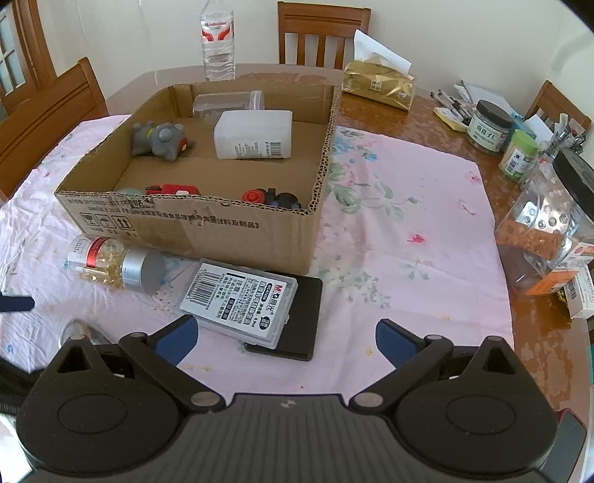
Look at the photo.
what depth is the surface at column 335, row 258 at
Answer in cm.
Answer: It's 24.4 cm away.
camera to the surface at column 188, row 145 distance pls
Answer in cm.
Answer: It's about 31.5 cm away.
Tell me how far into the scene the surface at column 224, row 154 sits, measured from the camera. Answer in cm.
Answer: 29.0 cm from the camera.
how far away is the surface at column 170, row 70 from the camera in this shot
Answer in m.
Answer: The camera is 0.589 m from the surface at column 170, row 70.
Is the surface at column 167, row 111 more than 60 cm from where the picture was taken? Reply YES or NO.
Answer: NO
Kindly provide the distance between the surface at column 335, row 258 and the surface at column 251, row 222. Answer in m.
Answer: My estimate is 0.094 m.
